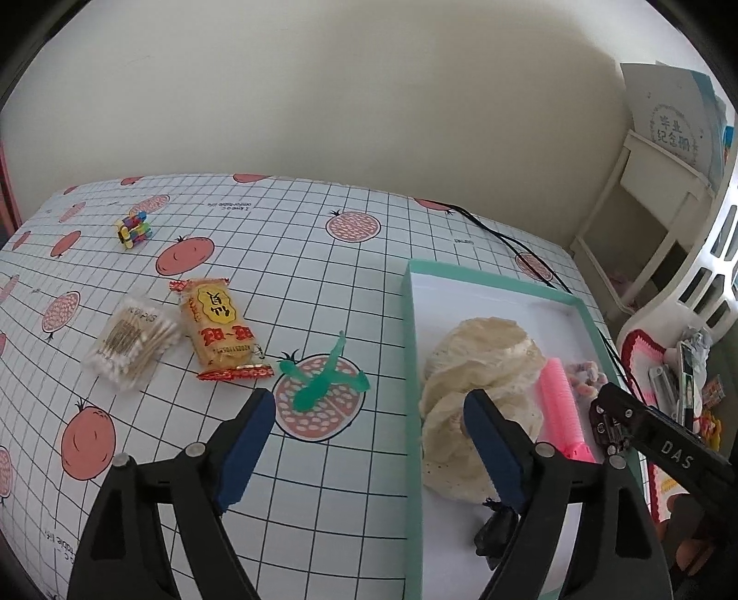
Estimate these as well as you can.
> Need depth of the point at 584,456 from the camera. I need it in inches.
5.9 inches
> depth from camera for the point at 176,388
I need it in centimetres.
17.1 centimetres
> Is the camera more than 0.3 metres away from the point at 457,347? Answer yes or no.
no
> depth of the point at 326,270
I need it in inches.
10.8 inches
